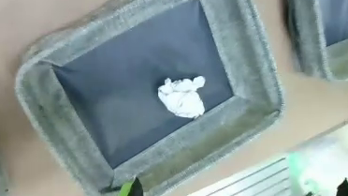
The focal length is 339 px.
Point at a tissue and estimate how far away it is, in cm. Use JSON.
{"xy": [181, 95], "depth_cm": 44.9}
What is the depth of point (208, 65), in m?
0.485
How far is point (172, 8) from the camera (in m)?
0.433
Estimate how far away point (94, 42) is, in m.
0.395
